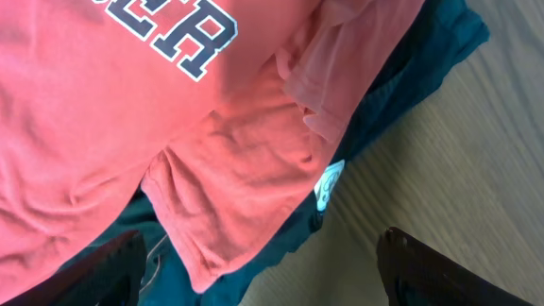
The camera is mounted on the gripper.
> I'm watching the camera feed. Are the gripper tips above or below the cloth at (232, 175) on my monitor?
below
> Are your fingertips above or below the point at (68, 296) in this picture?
above
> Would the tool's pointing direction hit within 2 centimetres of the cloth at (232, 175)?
no
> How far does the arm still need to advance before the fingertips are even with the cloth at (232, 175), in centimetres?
about 11.3 centimetres
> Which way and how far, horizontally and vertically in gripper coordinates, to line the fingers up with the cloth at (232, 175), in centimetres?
left by 2.1 centimetres and down by 4.8 centimetres
